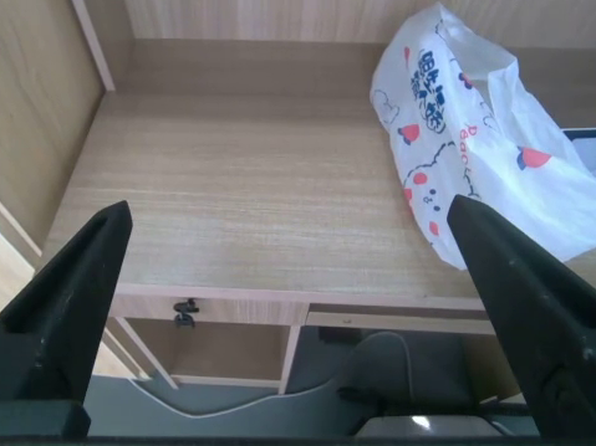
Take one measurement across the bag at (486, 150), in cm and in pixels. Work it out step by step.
True size: about 17.5 cm
Opposite edges: (412, 210), (541, 107)
Size in pixels = sqrt((541 - 412)^2 + (210 - 107)^2) = 165 px
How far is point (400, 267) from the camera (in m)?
0.41
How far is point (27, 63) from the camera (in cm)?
40.3
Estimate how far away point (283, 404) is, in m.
0.92
